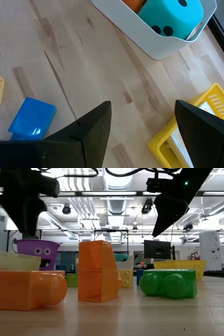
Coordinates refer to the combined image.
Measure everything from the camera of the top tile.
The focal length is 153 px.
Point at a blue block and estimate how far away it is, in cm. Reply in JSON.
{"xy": [32, 116], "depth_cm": 16.1}
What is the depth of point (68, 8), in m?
0.250
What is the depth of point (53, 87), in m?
0.206
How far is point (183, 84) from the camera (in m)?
0.291
